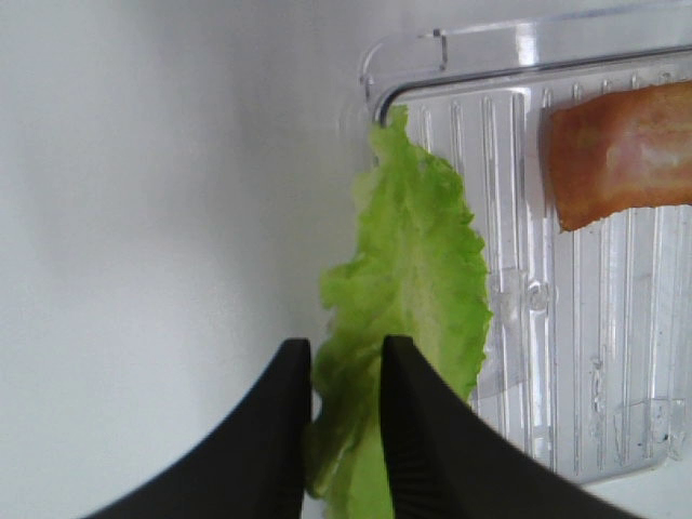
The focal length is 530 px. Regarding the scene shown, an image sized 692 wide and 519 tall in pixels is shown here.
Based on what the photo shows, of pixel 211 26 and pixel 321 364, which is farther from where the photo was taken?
pixel 211 26

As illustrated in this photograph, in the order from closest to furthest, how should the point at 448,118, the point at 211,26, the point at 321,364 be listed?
1. the point at 321,364
2. the point at 211,26
3. the point at 448,118

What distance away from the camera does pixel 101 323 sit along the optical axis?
179 mm

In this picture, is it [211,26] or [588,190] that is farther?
[588,190]

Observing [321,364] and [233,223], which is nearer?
[321,364]

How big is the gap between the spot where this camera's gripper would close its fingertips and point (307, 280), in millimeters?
70

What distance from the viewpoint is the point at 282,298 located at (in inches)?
7.39

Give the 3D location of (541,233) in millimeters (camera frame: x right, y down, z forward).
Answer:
(73, -1, 199)

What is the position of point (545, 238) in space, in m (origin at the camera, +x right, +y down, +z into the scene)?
(0.075, 0.001, 0.200)

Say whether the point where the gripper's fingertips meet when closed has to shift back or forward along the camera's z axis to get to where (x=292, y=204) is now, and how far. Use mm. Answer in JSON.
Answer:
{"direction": "forward", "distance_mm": 59}

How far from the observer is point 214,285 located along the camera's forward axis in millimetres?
182

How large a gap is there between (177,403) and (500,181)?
139 millimetres

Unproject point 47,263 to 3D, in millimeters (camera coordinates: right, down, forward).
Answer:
(-94, 9, 171)

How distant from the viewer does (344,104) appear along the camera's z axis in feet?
0.572

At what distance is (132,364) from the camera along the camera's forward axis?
18.4cm

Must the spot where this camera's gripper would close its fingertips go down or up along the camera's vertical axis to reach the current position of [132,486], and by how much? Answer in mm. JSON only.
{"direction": "down", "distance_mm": 59}

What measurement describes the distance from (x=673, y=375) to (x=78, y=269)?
0.235m

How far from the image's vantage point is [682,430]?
23.6 cm

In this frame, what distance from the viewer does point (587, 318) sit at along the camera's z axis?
21.2 centimetres

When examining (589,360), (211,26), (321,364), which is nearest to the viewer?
(321,364)

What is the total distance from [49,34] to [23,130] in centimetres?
2.9

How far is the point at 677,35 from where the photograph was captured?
18.8cm

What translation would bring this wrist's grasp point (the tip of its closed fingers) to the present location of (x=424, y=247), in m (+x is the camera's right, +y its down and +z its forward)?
(0.026, -0.028, 0.048)

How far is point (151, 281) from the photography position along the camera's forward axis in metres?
0.178

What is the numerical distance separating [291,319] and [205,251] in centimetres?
3.9

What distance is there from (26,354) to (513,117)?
181mm
